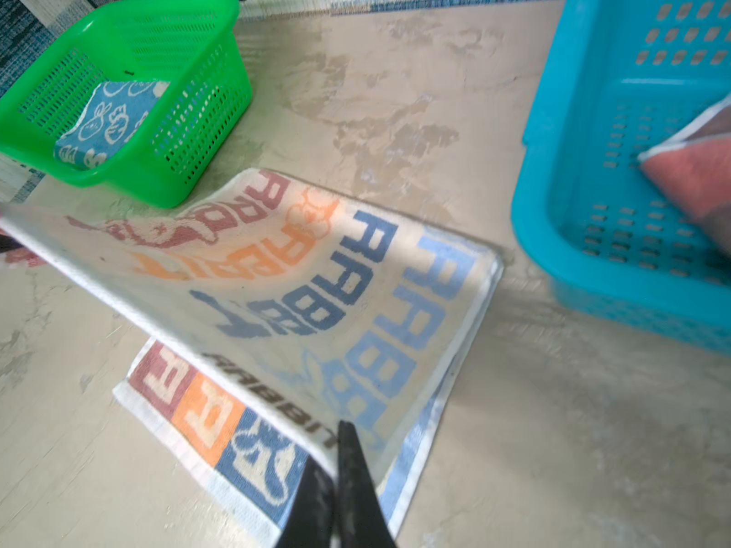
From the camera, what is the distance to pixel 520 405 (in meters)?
0.204

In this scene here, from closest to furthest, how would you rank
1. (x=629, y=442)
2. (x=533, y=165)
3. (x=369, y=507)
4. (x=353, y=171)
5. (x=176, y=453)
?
1. (x=369, y=507)
2. (x=533, y=165)
3. (x=629, y=442)
4. (x=176, y=453)
5. (x=353, y=171)

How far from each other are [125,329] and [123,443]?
105 millimetres

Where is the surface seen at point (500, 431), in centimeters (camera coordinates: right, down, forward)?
(8.1, 9.1, 20.0)

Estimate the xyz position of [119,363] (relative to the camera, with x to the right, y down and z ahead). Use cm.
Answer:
(-24.4, 8.3, 28.3)

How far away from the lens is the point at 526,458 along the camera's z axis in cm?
19.3

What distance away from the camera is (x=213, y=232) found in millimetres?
243

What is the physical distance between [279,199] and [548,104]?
22.8 centimetres

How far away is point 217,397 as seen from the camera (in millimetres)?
247

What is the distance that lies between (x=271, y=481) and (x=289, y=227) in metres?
0.193

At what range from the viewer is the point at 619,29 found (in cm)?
24.3

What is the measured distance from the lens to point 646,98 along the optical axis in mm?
264

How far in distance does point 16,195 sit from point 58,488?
1.742 ft

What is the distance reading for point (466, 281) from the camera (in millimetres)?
234

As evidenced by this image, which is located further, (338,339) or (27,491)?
(27,491)

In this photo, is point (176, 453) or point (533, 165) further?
point (176, 453)

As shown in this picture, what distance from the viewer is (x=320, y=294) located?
0.241 meters
